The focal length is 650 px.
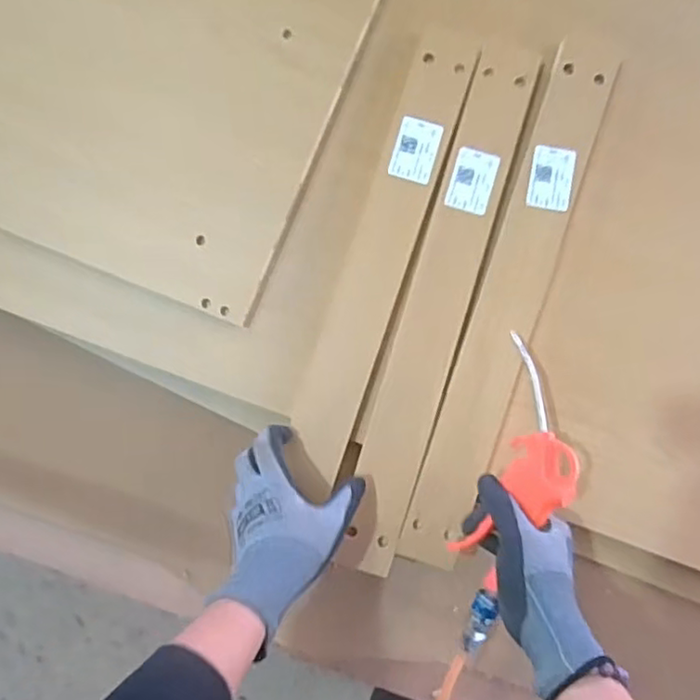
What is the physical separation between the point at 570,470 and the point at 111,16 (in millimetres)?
593

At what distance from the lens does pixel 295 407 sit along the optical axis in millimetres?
634

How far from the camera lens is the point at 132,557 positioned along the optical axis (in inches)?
28.22

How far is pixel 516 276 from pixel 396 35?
266mm

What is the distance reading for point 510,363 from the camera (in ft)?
2.058

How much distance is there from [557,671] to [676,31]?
0.611 m

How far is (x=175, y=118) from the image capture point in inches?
24.54

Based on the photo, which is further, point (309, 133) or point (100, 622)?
point (100, 622)

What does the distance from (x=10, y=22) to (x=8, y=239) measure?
20.7cm

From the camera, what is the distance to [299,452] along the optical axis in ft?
2.039

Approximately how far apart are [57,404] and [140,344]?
0.507 feet

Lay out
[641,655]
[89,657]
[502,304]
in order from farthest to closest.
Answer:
[89,657], [641,655], [502,304]

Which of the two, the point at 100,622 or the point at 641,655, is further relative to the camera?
the point at 100,622

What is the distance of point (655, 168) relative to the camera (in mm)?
649

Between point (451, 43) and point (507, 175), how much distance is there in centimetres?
14.2

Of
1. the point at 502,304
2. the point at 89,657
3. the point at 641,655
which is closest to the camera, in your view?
the point at 502,304

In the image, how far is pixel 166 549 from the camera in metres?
0.714

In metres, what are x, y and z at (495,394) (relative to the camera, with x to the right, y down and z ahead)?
(0.141, 0.043, 0.628)

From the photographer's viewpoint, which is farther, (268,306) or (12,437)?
(12,437)

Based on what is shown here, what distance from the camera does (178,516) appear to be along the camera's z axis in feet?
2.337

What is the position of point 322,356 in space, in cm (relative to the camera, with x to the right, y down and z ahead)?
(-2.7, 0.7, 63.8)

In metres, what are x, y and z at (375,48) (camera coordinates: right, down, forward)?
(0.025, -0.299, 0.641)

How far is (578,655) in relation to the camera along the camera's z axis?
469 mm
